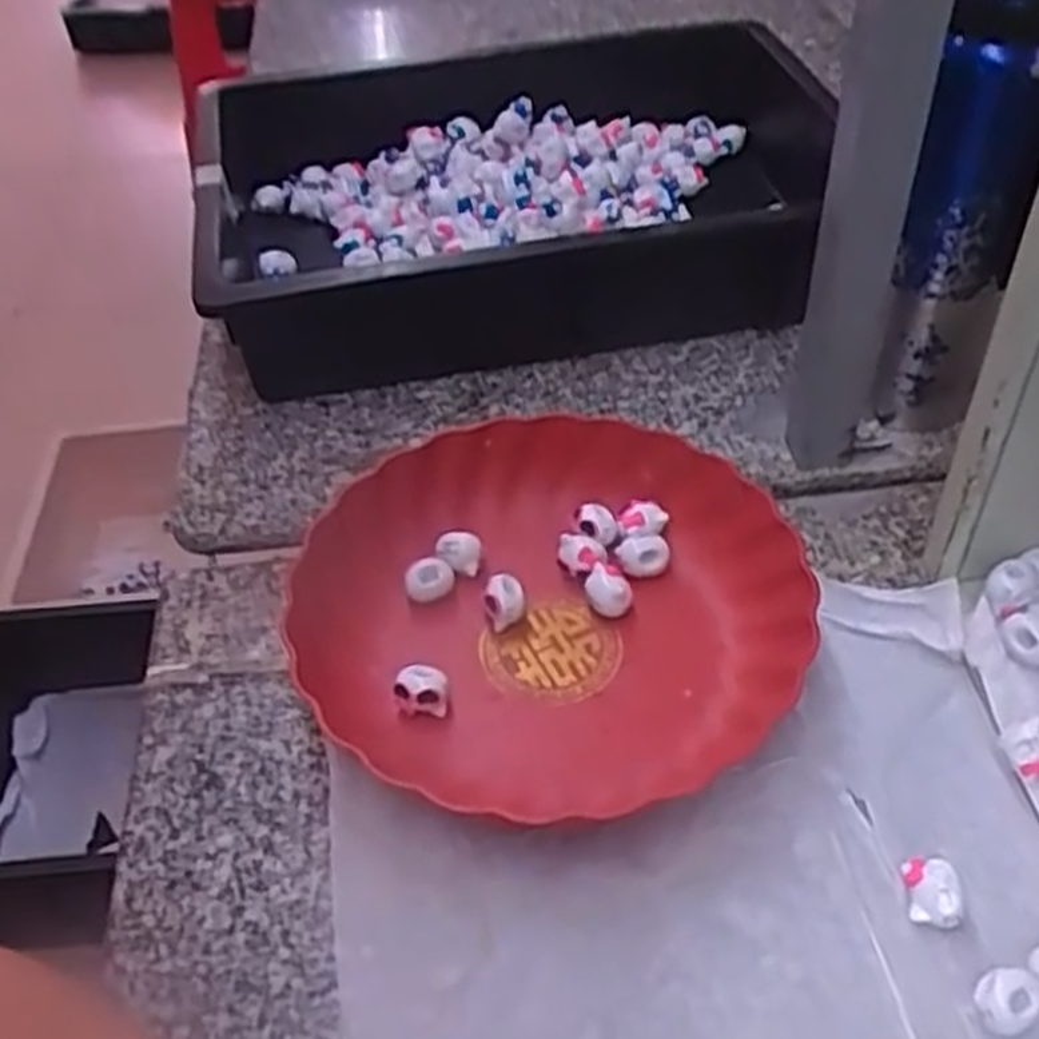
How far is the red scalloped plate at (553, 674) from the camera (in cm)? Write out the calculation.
Edges: (284, 618), (818, 618)
True size: about 26.4 cm
Size in pixels = 818 - 284 = 534 px
Focal length: about 1070 px
Depth = focal length * true size / size in pixels = 1070 * 26.4 / 534 = 52.9 cm
